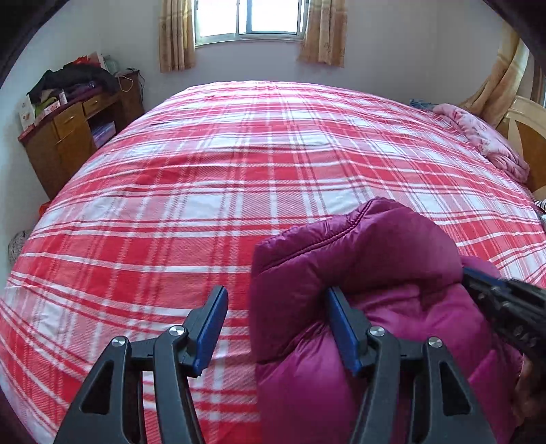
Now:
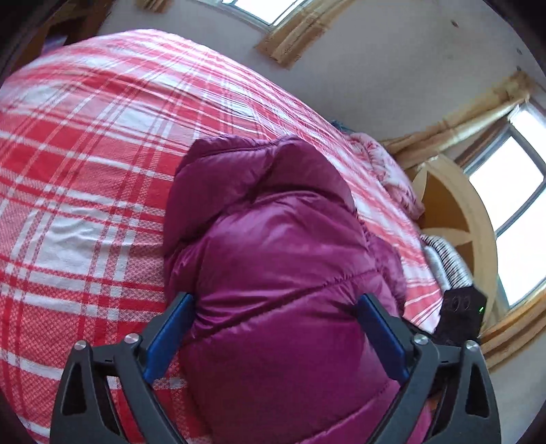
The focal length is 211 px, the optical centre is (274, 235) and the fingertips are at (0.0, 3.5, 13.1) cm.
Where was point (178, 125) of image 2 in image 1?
[250, 193]
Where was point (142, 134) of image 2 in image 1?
[213, 222]
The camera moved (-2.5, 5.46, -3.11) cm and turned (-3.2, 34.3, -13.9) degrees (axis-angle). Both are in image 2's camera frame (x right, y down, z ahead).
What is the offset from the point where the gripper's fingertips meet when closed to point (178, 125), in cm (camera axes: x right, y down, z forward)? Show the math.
In image 1: (250, 193)
Lens distortion: too large to triangulate
Estimated depth ≈ 21.9 cm
Right of the camera ≈ -12.1 cm
Down from the camera ≈ -14.0 cm
Offset = (right, down, depth) − fingertips = (-12.1, -14.0, 21.9) − (0.0, 3.5, 13.1) = (-12.1, -17.5, 8.8) cm
If I closed now, would that point be between the fingertips? no
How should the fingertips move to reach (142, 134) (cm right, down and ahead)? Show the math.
In image 1: (213, 222)
Lens distortion: too large to triangulate
Estimated depth ≈ 17.2 cm
Right of the camera ≈ -14.2 cm
Down from the camera ≈ -10.8 cm
Offset = (right, down, depth) − fingertips = (-14.2, -10.8, 17.2) − (0.0, 3.5, 13.1) = (-14.2, -14.3, 4.1) cm
If I closed now, would that point be between the fingertips? no
